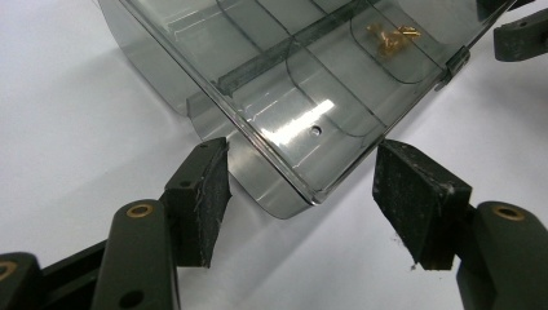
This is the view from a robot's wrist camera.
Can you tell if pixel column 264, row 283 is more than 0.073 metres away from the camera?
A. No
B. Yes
B
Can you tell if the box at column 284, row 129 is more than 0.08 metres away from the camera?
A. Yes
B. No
A
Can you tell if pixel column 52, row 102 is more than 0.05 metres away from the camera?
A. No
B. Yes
B
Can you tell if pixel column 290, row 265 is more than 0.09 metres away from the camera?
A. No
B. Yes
B
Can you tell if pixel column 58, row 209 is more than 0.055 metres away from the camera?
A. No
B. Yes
B
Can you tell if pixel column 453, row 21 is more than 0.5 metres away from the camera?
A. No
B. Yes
A
